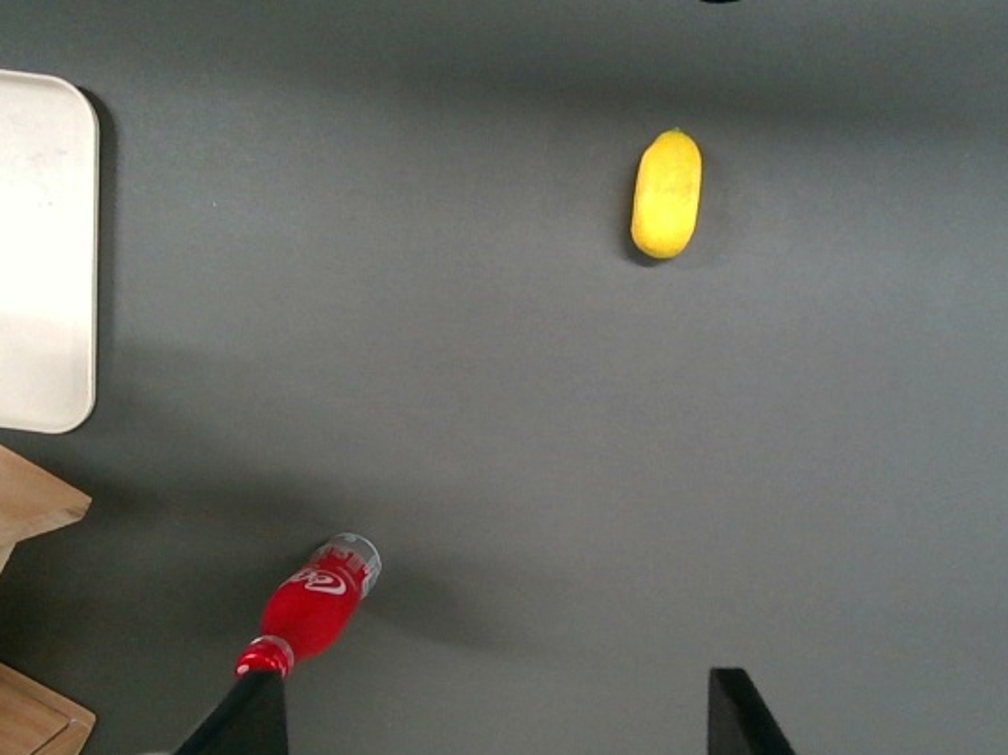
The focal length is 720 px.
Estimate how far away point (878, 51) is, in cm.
52.6
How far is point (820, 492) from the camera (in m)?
0.58
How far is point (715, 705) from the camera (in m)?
0.14
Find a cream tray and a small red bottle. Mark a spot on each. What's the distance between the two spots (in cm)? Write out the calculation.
Cream tray: at (2, 249), depth ≈ 55.6 cm
Small red bottle: at (316, 604), depth ≈ 47.5 cm
Gap in the image plane ≈ 37.3 cm
Depth gap = 55.6 - 47.5 = 8.1 cm
Distance = √(gap in the image plane² + depth gap²) = √(37.3² + 8.1²) = 38.2 cm
